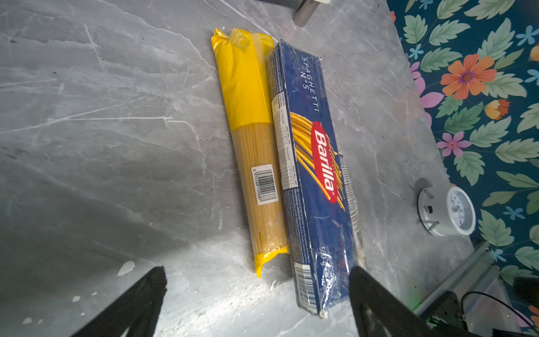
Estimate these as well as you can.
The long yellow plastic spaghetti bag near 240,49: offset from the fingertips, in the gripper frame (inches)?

Left: 0.7 in, up: 4.2 in and forward: 8.0 in.

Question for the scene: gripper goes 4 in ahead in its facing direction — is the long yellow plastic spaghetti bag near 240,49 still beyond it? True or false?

True.

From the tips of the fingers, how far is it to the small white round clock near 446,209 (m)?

0.397 m.

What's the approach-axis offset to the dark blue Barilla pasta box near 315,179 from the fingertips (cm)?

9.9 cm.

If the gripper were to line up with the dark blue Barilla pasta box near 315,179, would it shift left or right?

Right.

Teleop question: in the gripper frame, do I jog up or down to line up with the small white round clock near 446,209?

Down.

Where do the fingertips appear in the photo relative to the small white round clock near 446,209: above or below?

Below.

